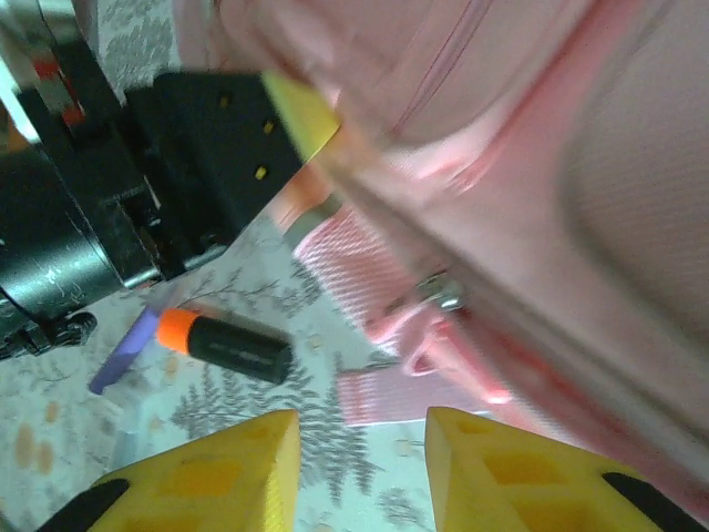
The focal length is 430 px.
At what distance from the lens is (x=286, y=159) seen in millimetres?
154

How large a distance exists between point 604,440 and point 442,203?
3.45 inches

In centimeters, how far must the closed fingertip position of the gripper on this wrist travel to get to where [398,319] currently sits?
7.2

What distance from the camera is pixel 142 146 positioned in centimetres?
13.7

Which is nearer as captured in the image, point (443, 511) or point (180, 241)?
point (443, 511)

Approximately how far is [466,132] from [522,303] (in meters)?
0.057

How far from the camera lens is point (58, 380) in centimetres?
37.7

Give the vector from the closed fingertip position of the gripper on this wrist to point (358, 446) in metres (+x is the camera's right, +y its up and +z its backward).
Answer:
(-0.001, -0.056, -0.126)

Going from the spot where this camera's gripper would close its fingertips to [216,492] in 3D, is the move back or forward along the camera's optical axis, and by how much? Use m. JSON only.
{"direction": "back", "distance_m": 0.025}

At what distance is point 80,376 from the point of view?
1.183 ft

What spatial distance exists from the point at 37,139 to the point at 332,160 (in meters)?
0.098

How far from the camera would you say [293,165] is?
0.508ft

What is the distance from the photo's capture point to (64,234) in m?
0.125

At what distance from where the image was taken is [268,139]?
0.151 metres

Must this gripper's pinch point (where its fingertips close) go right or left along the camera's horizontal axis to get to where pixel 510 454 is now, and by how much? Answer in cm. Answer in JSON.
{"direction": "right", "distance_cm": 2.4}

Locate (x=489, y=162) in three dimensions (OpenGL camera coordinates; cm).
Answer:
(4.3, 3.4, -14.1)

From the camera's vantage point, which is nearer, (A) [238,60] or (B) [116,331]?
(A) [238,60]

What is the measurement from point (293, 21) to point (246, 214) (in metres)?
0.093

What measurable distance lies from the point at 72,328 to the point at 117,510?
0.110 m

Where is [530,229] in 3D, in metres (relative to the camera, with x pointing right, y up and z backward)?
(0.055, 0.011, -0.137)

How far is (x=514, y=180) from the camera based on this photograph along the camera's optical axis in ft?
0.453

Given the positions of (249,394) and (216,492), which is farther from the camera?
(249,394)

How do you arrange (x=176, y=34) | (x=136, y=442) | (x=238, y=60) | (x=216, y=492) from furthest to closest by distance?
(x=176, y=34) → (x=136, y=442) → (x=238, y=60) → (x=216, y=492)

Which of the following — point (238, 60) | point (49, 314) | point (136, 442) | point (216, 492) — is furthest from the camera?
point (136, 442)

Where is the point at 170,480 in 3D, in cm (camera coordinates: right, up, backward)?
(-2.9, -3.3, -6.6)

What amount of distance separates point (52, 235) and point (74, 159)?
2.8 cm

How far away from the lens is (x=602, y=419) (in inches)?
4.87
